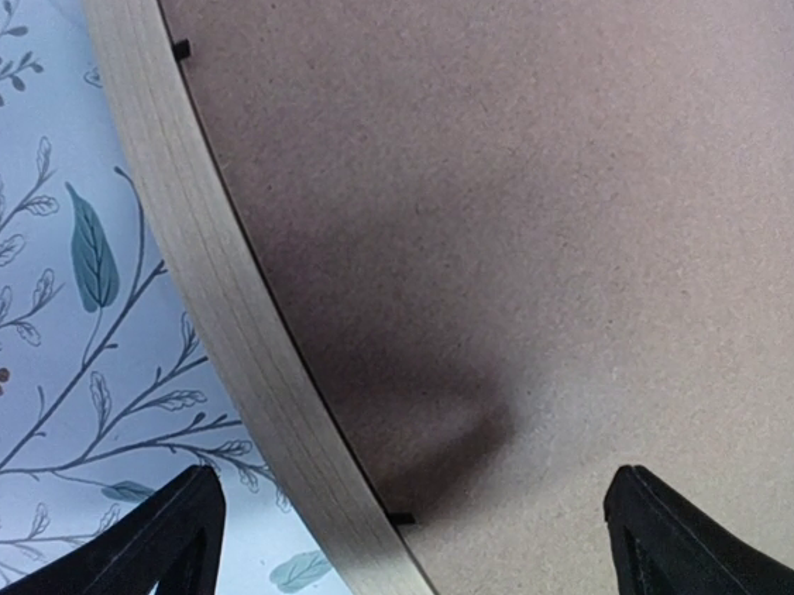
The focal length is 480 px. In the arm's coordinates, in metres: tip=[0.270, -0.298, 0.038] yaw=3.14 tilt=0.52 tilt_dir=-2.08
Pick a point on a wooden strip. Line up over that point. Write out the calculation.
Wooden strip: pixel (200, 240)
Spot straight below the gripper: (397, 466)
Offset right in the picture ≈ -0.043 m
Offset up in the picture ≈ 0.055 m
Picture right, in the arm's axes = (cos(yaw), sin(yaw)) = (cos(3.14), sin(3.14)) = (-1.000, 0.002)
Picture up, in the arm's axes = (-sin(yaw), cos(yaw)) = (-0.002, -1.000)
Move = offset right · picture right + offset up · picture up = -0.043 · (-1.000, 0.002) + 0.055 · (-0.002, -1.000) = (0.043, -0.055) m
Target = tip + move = (0.270, -0.298) + (0.043, -0.055) = (0.313, -0.353) m
Length of the move = √(0.043² + (-0.055)²) = 0.070 m
Already lined up (within 0.02 m)? 0.070 ≥ 0.02, so no
